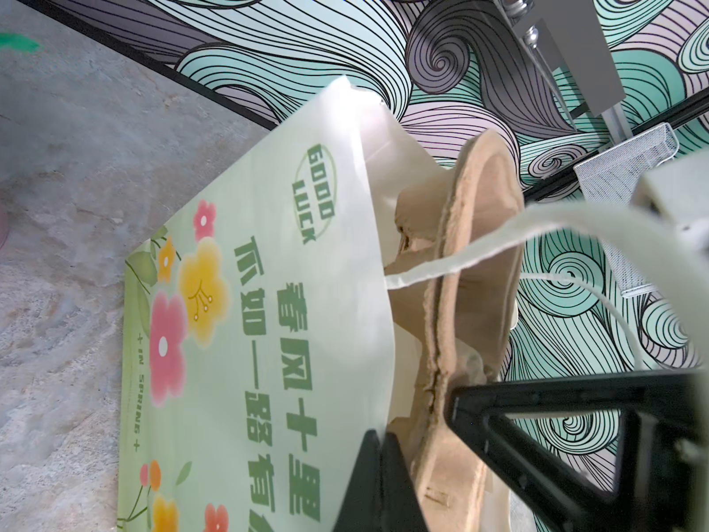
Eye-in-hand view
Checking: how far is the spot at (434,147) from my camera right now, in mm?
624 millimetres
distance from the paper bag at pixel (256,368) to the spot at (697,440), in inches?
5.8 inches
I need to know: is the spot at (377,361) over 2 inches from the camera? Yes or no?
yes
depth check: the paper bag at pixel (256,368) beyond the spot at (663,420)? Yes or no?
yes
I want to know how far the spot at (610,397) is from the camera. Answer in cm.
8.5 centimetres
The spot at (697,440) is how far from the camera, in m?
0.070 metres
